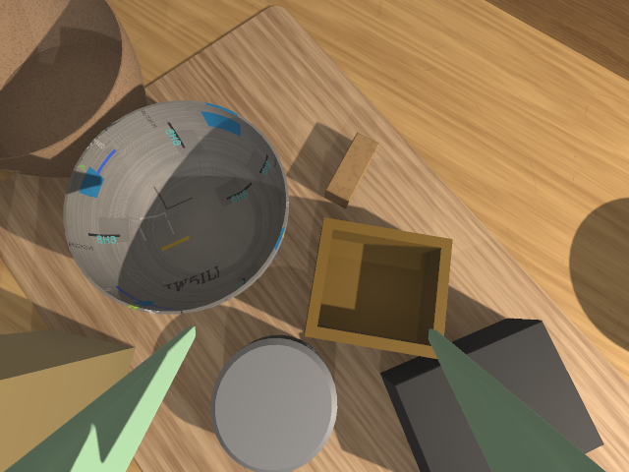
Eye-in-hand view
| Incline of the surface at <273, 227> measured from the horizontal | 59 degrees |
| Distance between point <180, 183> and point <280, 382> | 17.7 cm |
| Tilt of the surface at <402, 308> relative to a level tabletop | 0 degrees |
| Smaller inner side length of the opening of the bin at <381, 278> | 6.8 cm |
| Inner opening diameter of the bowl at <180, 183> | 13.8 cm |
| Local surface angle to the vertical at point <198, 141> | 28 degrees |
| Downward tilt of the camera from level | 79 degrees |
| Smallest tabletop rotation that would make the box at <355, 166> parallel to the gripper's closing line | 63 degrees |
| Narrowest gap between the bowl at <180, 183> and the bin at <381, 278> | 2.6 cm |
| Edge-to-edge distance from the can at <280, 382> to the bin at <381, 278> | 0.6 cm |
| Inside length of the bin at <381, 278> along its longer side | 7.9 cm |
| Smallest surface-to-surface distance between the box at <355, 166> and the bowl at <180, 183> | 3.7 cm |
